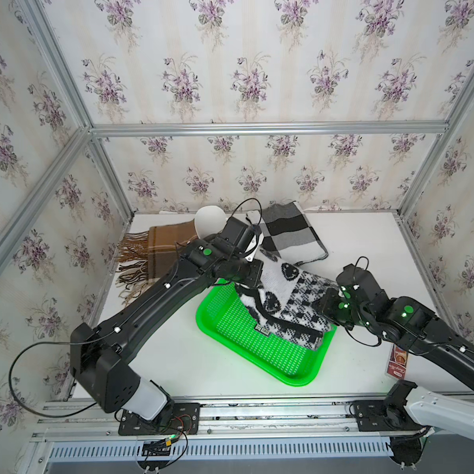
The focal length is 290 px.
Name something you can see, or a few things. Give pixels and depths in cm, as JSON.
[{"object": "aluminium enclosure frame bars", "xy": [95, 130], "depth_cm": 95.5}]
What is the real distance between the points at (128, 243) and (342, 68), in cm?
96.1
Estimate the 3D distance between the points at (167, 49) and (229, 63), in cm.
17.6
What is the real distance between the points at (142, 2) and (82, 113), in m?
0.369
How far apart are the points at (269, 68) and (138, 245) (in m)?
0.769
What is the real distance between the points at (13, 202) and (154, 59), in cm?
53.7
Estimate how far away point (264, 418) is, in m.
0.762
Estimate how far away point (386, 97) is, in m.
0.926
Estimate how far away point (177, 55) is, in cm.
82.5
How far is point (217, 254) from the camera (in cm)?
53.4
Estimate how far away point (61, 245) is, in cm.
87.8
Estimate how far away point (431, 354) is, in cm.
47.9
